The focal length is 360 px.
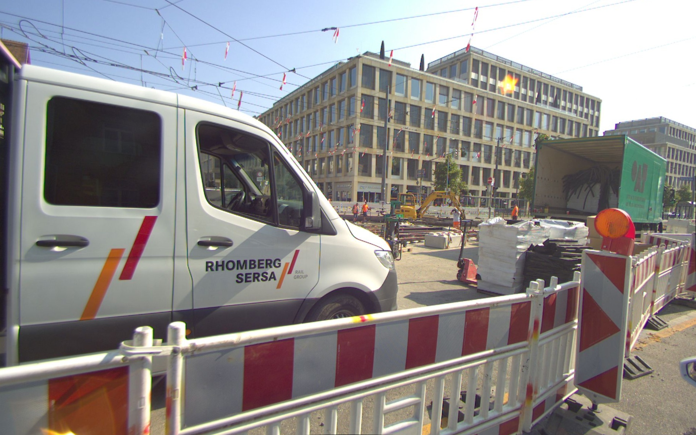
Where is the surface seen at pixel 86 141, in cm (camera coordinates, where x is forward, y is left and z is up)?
(222, 165, 47)

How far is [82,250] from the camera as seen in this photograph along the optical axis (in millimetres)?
2213

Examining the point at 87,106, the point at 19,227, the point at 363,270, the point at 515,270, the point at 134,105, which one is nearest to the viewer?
the point at 19,227

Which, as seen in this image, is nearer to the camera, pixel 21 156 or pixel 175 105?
pixel 21 156

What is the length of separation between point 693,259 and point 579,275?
19.2ft

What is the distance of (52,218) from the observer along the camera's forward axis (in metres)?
2.13

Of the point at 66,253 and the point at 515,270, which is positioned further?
the point at 515,270

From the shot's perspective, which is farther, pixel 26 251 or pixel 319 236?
pixel 319 236

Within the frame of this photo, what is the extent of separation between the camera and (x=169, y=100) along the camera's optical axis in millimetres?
2499

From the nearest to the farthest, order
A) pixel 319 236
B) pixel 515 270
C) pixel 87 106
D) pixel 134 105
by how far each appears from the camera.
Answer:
1. pixel 87 106
2. pixel 134 105
3. pixel 319 236
4. pixel 515 270

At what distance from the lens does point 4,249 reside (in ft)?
6.77

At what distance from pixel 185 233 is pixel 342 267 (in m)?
1.33

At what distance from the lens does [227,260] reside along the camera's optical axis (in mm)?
2692

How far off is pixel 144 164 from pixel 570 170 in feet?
54.0

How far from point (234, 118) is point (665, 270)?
26.0ft

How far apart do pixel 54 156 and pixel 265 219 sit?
1.37m

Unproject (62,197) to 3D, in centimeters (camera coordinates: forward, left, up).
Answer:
(218, 176, 13)

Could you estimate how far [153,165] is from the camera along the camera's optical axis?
2.39 metres

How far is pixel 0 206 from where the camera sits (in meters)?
2.24

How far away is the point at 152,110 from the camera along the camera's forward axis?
8.02ft

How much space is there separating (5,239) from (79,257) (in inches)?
14.1

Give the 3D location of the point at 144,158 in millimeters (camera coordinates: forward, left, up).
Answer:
(2387, 1380, 397)

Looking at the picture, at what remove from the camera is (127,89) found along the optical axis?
2378mm
